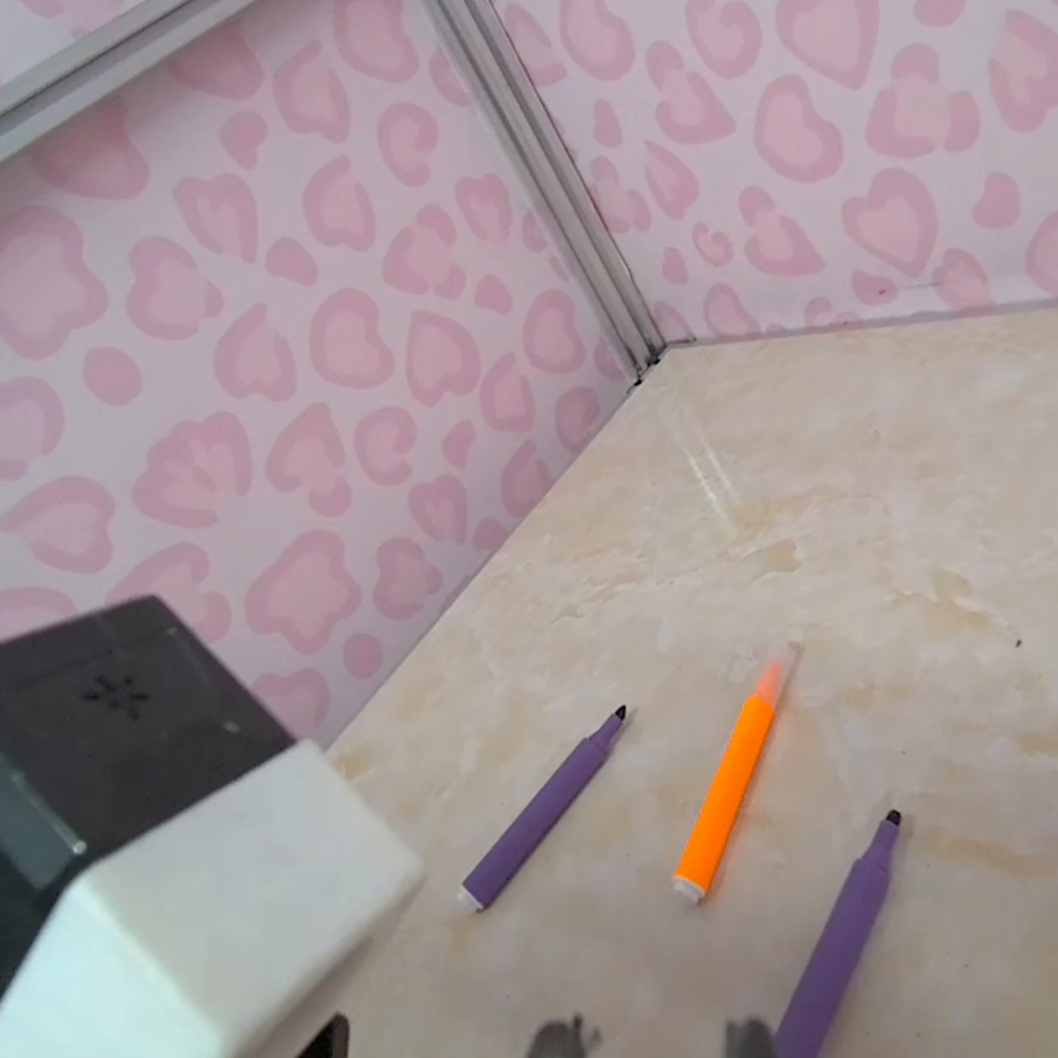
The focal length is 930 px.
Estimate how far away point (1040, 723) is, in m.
0.38
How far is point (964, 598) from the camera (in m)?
0.45
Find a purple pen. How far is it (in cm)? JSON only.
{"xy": [486, 880], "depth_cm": 45.9}
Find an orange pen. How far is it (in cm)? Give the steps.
Position in the image: (735, 771)
Opposite edges: (686, 895), (783, 648)
Apparent span = √((783 - 686)² + (895 - 648)²) = 265 px
Actual span ≈ 13.1 cm
Distance from the camera = focal length × actual span / apparent span = 930 × 13.1 / 265 = 46.0 cm
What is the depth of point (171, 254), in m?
0.64
